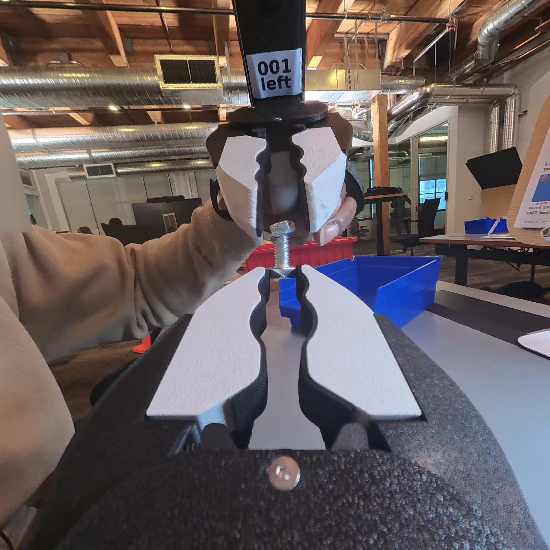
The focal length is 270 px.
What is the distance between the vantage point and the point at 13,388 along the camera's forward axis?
0.218 metres

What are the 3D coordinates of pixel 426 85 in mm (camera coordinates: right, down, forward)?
(2096, -2597, 3724)

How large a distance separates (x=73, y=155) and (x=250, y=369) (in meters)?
6.596

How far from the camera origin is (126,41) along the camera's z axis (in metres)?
3.464

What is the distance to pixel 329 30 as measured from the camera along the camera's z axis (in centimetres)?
322.2

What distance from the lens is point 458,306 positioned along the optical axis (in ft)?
1.755

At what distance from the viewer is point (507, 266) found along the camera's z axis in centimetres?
365.0

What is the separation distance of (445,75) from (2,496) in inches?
222.97

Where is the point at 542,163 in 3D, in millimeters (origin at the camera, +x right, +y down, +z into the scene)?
(371, -153, 363)

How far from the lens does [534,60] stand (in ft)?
12.445

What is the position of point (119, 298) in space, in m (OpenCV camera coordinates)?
(-0.198, 0.032, 0.345)

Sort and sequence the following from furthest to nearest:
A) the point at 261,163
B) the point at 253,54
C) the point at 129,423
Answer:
the point at 253,54 → the point at 261,163 → the point at 129,423

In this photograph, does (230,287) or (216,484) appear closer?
(216,484)

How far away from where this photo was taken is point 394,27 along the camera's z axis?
370.5 centimetres

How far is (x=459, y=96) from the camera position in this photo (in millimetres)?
3854

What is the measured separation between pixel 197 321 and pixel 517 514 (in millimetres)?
89

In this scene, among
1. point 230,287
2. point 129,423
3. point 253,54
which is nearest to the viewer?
point 129,423

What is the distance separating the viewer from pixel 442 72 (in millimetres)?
4033

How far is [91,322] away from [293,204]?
0.961 feet

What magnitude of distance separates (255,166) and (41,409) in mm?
274

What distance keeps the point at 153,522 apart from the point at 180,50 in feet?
15.961

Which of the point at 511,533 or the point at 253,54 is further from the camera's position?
the point at 253,54
